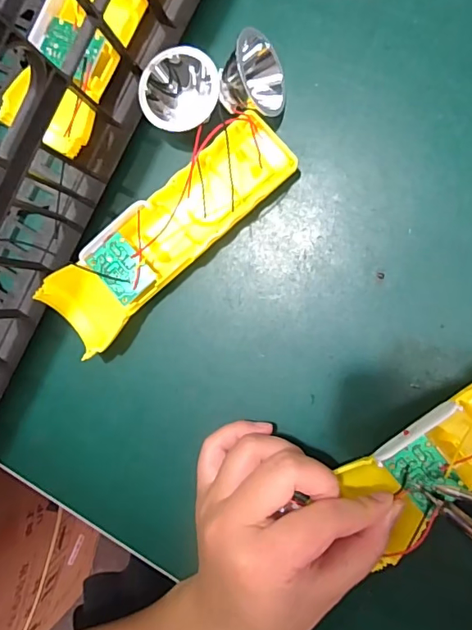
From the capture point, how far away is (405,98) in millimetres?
265

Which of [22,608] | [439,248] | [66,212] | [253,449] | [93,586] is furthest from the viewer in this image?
[22,608]

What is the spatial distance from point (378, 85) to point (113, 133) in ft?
0.511

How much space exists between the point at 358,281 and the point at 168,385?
131 mm

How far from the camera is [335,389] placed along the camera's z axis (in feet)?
0.897

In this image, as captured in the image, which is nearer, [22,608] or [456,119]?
[456,119]

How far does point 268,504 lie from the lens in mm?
217

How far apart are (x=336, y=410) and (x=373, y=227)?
107 mm

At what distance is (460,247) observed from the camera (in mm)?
261

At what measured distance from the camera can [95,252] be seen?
0.269 m

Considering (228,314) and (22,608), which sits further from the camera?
(22,608)

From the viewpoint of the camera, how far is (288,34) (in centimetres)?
27.5

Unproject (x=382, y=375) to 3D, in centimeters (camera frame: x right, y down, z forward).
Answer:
(8.3, 3.4, 27.0)

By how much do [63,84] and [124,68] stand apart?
2.47 inches

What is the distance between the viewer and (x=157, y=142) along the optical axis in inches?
11.51

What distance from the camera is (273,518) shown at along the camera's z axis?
0.220m

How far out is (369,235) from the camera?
27.1 cm

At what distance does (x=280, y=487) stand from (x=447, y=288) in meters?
0.142

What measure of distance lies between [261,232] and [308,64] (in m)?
0.100

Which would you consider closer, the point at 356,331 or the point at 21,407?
the point at 356,331

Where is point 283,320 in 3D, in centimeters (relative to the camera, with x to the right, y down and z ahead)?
(2.8, 0.3, 28.0)

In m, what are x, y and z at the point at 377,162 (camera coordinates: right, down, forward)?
(0.080, -0.086, 0.269)

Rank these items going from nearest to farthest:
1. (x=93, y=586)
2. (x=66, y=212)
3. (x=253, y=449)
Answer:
(x=253, y=449), (x=66, y=212), (x=93, y=586)
